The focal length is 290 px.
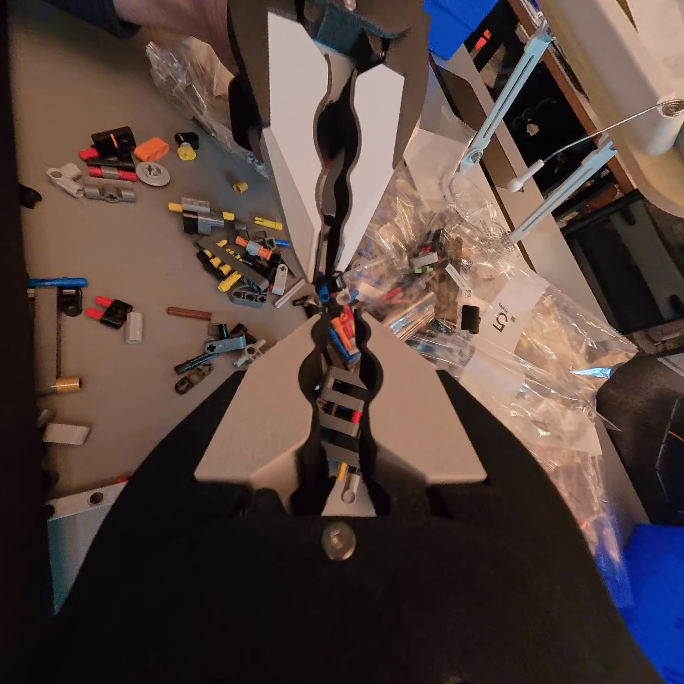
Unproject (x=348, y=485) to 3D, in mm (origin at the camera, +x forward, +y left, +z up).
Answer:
(167, -4, -84)

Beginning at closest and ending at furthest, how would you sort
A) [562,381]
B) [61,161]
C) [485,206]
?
[61,161] < [562,381] < [485,206]

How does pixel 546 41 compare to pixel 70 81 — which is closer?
pixel 70 81

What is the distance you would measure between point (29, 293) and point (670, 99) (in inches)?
15.28

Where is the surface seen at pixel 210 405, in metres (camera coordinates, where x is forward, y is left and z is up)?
(0.081, 0.037, -0.018)

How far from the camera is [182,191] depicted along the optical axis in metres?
0.202

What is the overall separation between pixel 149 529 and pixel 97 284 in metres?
0.161

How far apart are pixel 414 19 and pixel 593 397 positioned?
32.3 centimetres

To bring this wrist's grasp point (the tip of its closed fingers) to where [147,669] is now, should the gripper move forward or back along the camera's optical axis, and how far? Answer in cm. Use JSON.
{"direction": "back", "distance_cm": 11.6}

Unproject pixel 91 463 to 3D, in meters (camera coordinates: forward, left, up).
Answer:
(0.135, 0.118, -0.057)

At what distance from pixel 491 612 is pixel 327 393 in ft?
0.481

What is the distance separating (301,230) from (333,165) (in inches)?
2.55

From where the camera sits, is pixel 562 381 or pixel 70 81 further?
pixel 562 381

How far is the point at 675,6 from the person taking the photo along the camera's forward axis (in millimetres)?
197

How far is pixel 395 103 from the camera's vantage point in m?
0.136

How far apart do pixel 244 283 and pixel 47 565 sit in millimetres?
163

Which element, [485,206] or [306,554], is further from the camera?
[485,206]

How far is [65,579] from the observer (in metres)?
0.120

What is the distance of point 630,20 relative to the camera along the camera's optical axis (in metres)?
0.207

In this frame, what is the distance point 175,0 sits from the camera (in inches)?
6.27

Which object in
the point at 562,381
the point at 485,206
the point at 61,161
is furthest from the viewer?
the point at 485,206

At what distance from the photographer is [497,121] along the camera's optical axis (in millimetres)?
354

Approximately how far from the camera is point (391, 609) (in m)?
0.042

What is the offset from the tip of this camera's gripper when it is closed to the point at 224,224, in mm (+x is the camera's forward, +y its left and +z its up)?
(56, 86, 70)

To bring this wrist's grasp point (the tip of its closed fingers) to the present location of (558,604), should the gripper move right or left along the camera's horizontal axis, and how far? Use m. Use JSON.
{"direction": "right", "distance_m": 0.032}

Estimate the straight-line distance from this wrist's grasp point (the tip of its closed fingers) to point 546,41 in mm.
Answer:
360

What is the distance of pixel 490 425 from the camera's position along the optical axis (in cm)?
7.6
